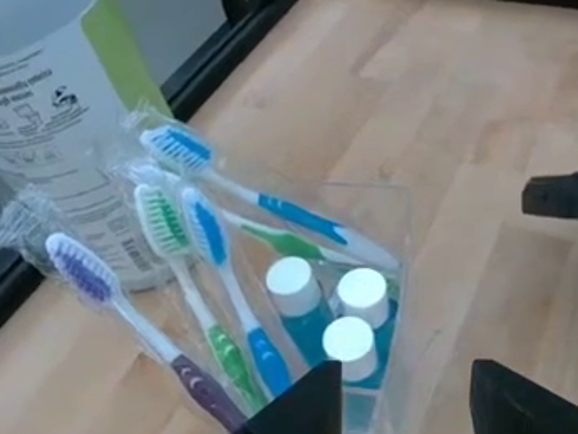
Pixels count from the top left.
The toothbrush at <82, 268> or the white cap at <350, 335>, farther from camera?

the white cap

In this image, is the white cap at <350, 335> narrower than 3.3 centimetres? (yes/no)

yes

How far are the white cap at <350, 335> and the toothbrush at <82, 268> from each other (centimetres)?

10.8 centimetres

